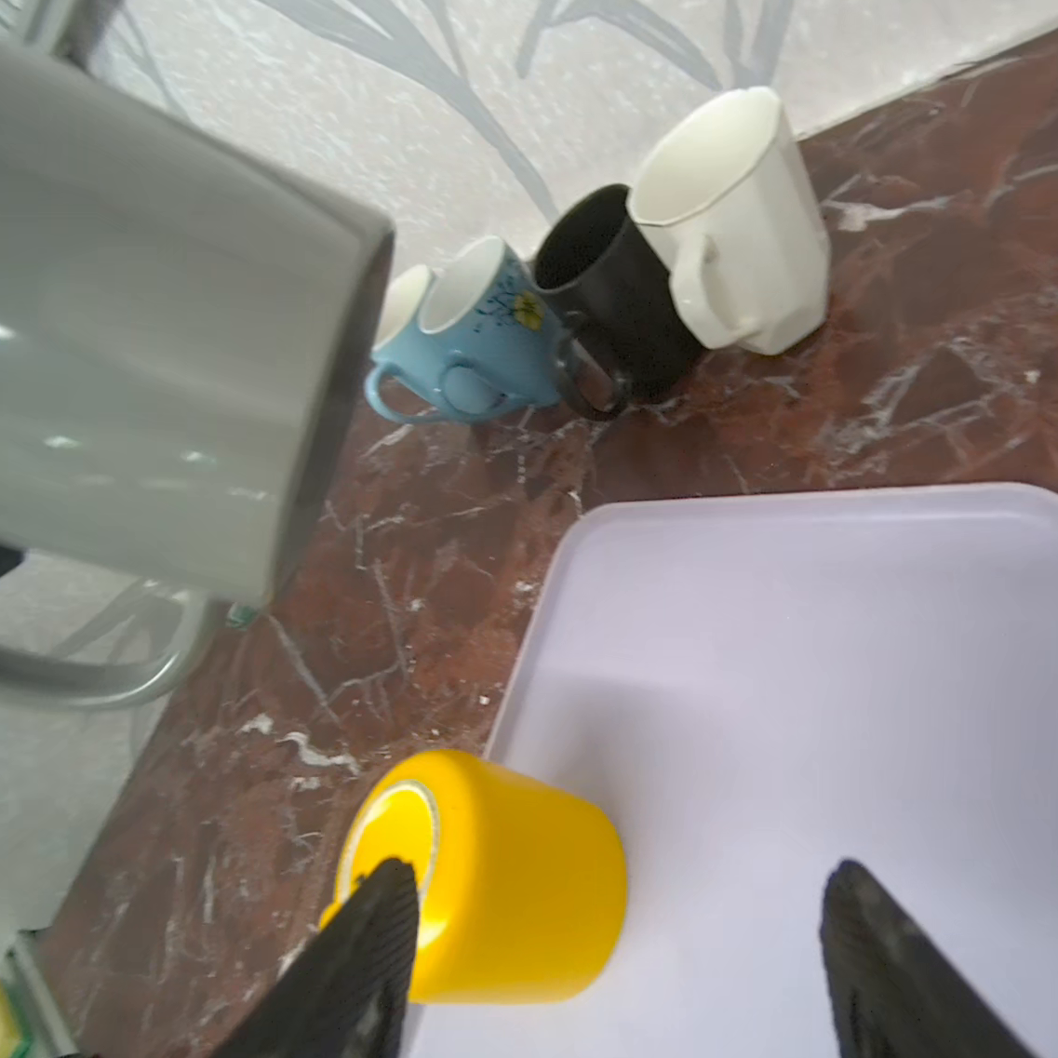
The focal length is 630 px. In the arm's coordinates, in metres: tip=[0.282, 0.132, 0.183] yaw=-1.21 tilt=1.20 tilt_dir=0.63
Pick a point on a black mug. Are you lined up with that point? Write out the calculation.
Black mug: at (613, 295)
Spot straight below the gripper: (901, 966)
Gap right in the image ≈ -0.058 m
Gap up in the image ≈ 0.310 m
Image right, in the arm's axes = (cos(yaw), sin(yaw)) = (cos(-1.21), sin(-1.21)) = (0.353, -0.936)
Image up, in the arm's axes = (-sin(yaw), cos(yaw)) = (0.936, 0.353)
Move = gap right × image right + gap up × image up = -0.058 × (0.353, -0.936) + 0.310 × (0.936, 0.353) = (0.270, 0.164) m
Target = tip + move = (0.282, 0.132) + (0.270, 0.164) = (0.552, 0.296) m
Length of the move = √(0.270² + 0.164²) = 0.316 m
Lined up (within 0.02 m)? 0.316 ≥ 0.02, so no
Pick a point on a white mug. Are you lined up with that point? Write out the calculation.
White mug: at (737, 229)
Spot straight below the gripper: (901, 966)
Gap right in the image ≈ 0.022 m (measured in the arm's xy plane; from this camera angle, the point appears left of the landing spot)
Gap up in the image ≈ 0.272 m
Image right, in the arm's axes = (cos(yaw), sin(yaw)) = (cos(-1.21), sin(-1.21)) = (0.353, -0.936)
Image up, in the arm's axes = (-sin(yaw), cos(yaw)) = (0.936, 0.353)
Move = gap right × image right + gap up × image up = 0.022 × (0.353, -0.936) + 0.272 × (0.936, 0.353) = (0.262, 0.075) m
Target = tip + move = (0.282, 0.132) + (0.262, 0.075) = (0.544, 0.207) m
Length of the move = √(0.262² + 0.075²) = 0.273 m
Lined up (within 0.02 m)? 0.273 ≥ 0.02, so no
